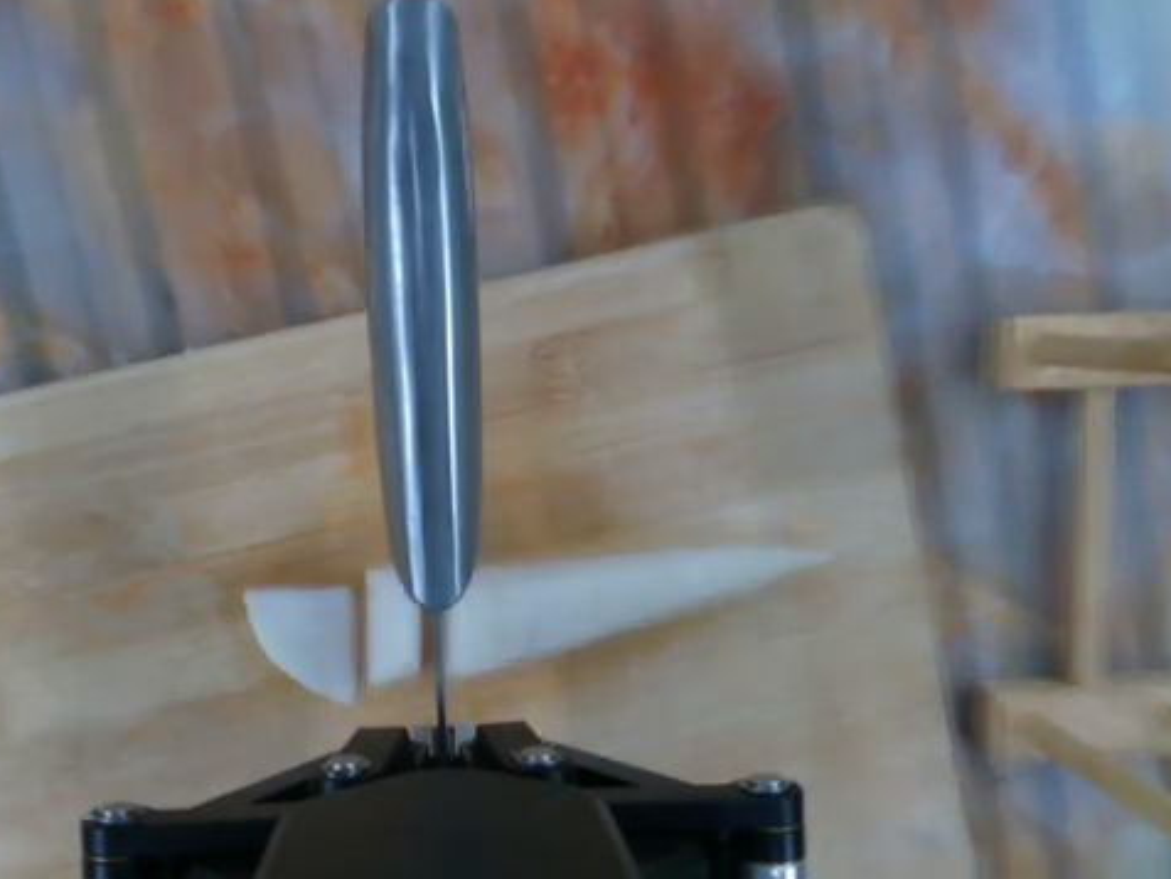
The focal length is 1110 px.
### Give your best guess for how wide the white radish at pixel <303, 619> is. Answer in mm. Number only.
26

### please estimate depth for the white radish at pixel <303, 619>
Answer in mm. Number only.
321

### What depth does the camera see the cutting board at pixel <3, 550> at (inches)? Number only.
12.7

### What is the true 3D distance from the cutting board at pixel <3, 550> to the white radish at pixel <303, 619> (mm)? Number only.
90

